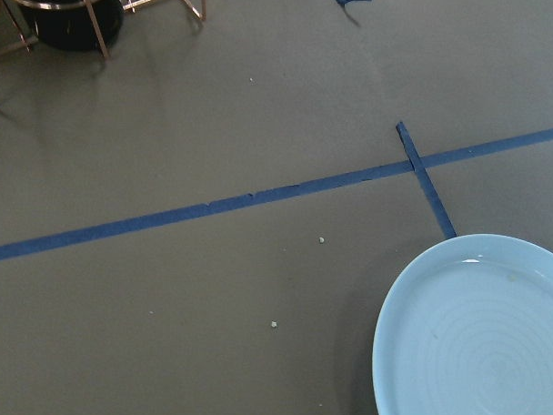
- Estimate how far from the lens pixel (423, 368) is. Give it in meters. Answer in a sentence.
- The depth of pixel (423, 368) is 0.269 meters.
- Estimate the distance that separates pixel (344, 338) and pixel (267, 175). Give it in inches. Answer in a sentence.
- Pixel (344, 338) and pixel (267, 175) sit about 4.8 inches from each other.
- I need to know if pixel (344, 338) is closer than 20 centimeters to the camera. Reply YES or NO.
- NO
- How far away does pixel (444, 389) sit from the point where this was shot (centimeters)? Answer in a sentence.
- In camera coordinates, pixel (444, 389) has a depth of 26.7 centimeters.
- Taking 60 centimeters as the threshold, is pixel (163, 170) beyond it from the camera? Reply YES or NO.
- NO
